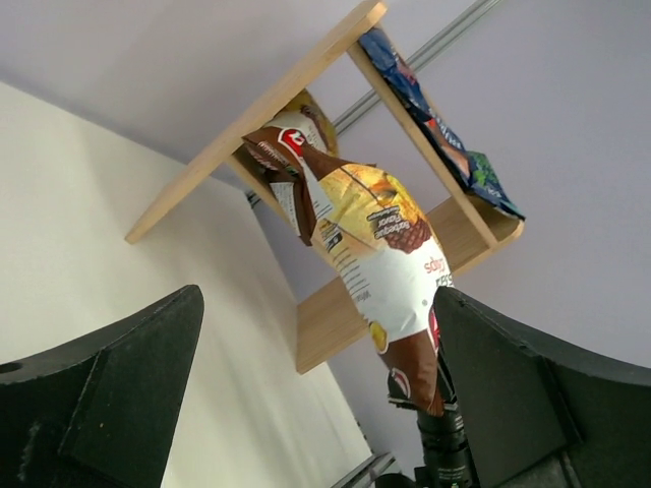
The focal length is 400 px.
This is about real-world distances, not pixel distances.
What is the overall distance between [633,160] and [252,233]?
2.592ft

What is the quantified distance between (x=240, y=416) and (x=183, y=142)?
1.891 feet

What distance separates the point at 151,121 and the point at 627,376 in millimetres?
845

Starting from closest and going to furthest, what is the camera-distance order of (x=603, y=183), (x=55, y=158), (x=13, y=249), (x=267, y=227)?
(x=13, y=249) < (x=55, y=158) < (x=603, y=183) < (x=267, y=227)

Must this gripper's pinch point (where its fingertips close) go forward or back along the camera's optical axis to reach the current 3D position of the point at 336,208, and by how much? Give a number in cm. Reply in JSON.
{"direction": "forward", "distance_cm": 23.5}

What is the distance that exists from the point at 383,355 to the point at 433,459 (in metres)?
0.176

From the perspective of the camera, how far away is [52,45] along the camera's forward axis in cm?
57.9

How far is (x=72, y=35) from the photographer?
1.901ft

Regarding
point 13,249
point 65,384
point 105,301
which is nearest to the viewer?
point 65,384

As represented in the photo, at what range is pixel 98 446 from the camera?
8.2cm

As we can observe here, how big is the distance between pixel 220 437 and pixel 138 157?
1.732 feet

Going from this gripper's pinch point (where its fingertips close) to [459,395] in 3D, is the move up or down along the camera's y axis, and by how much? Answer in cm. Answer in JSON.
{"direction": "down", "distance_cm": 3.0}

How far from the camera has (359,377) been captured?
0.903 m

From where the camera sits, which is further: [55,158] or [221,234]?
[221,234]

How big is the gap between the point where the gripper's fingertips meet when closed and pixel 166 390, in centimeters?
6.1

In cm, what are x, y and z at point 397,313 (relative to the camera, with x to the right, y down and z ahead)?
(6.4, 6.0, 36.3)

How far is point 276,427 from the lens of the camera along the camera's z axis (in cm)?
60.5

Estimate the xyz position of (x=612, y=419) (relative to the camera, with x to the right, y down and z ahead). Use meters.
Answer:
(0.044, 0.027, 0.061)

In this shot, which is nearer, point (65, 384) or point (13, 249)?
point (65, 384)

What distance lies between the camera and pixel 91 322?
456 millimetres

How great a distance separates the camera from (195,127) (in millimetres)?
829

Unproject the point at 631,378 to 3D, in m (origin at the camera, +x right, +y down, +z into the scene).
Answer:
(0.052, 0.022, 0.067)

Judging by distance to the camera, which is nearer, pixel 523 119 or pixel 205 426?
pixel 205 426

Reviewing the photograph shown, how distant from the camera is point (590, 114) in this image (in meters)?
0.777

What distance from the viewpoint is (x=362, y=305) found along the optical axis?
0.381m

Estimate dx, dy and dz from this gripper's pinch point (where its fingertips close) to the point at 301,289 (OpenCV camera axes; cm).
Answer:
(-5.8, 7.9, 79.1)

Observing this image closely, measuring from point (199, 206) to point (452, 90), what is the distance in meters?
0.627
